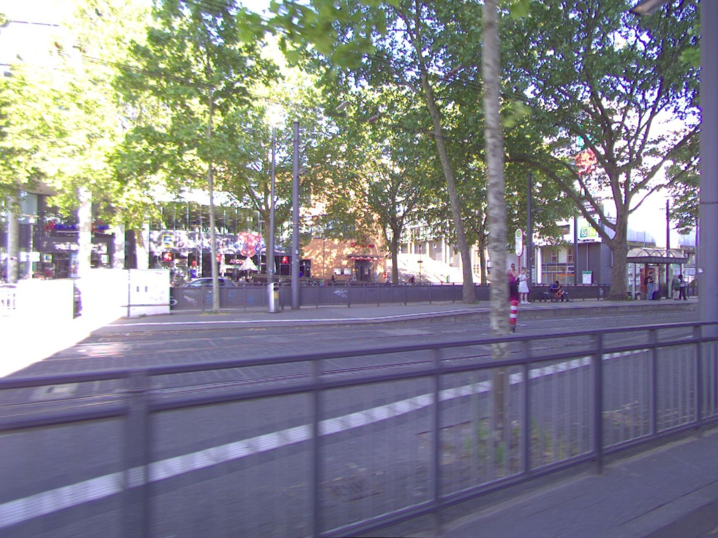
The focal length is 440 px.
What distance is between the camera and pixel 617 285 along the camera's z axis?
24.9m

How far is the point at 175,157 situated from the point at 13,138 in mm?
15009

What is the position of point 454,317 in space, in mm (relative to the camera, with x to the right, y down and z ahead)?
(3260, 1597, 14867)

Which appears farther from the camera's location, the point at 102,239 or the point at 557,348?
the point at 102,239

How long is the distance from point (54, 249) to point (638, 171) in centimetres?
5267

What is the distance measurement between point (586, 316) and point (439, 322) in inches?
235

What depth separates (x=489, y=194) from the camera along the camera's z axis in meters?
3.38

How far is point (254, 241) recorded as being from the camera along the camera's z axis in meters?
60.8

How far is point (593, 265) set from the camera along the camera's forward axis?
203 feet

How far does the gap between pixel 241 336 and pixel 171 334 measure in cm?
173

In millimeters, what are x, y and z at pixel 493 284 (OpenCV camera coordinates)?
(1040, 112, 3354)

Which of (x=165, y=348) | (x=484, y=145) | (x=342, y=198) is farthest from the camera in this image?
(x=342, y=198)

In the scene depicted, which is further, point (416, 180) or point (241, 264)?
point (241, 264)

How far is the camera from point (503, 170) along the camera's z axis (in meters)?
3.38

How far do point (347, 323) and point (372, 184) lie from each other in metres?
22.8

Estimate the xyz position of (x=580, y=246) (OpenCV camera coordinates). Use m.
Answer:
(32.62, -3.17, 63.80)

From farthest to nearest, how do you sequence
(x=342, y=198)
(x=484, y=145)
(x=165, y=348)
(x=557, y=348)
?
(x=342, y=198) → (x=165, y=348) → (x=557, y=348) → (x=484, y=145)

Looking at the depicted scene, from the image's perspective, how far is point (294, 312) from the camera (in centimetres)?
1500

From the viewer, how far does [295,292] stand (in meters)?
16.8

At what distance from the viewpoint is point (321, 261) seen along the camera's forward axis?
6116 centimetres

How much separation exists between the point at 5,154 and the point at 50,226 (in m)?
24.9

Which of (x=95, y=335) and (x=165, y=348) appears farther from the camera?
(x=95, y=335)

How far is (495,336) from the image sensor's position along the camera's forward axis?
11.0ft
